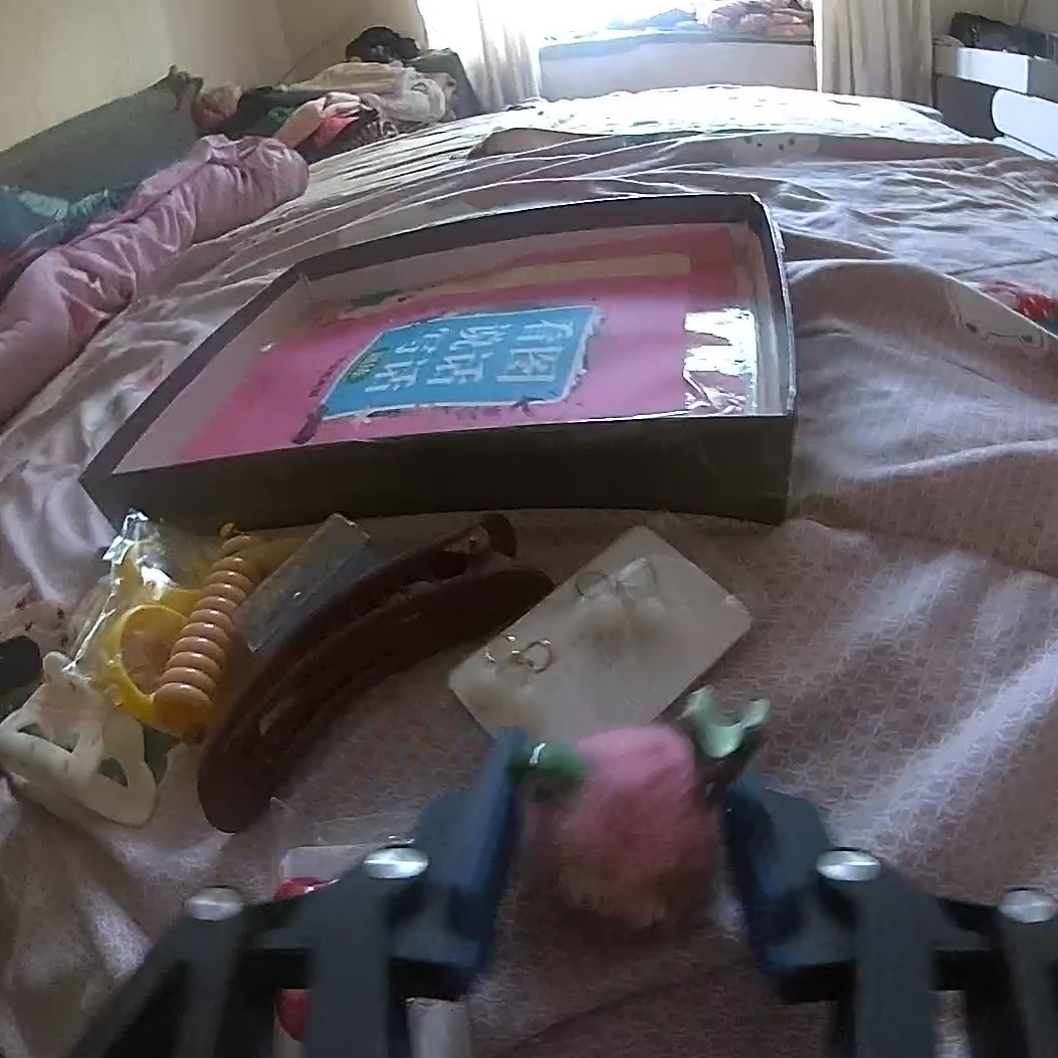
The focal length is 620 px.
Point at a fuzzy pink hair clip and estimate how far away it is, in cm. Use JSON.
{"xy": [623, 821], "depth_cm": 9.6}
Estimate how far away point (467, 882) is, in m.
0.074
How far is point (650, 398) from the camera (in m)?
0.221
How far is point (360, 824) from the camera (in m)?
0.124
